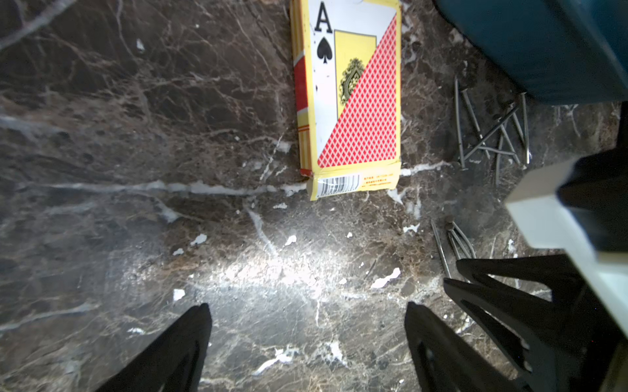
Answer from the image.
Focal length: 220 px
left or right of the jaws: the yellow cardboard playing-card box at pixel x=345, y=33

right

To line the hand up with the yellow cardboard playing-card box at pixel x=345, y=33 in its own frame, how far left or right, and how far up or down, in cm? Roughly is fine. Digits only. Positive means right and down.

[2, -11]

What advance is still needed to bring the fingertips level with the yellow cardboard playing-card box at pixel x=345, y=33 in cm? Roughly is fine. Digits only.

8

